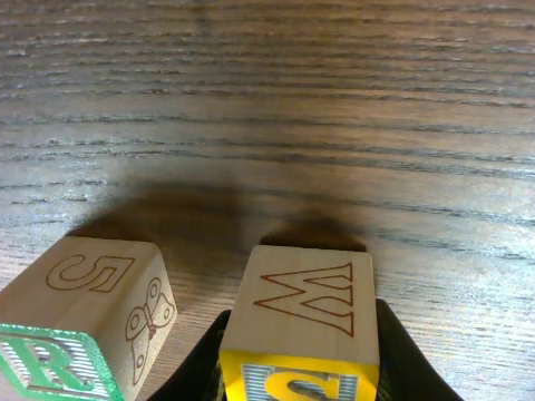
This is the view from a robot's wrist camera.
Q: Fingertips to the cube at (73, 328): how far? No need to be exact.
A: Roughly 5 cm.
